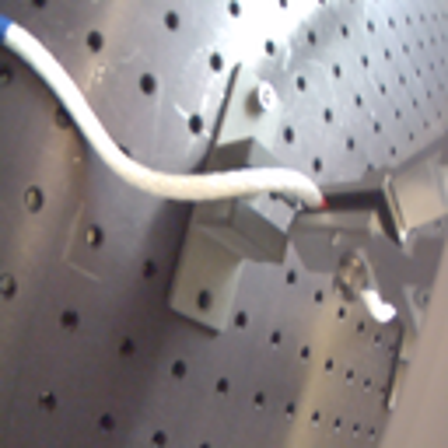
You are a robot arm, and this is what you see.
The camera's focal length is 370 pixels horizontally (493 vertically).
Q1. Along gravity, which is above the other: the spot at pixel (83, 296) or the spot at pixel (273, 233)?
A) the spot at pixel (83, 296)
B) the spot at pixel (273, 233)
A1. B)

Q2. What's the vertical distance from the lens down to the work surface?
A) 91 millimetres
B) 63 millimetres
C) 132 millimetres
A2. C)

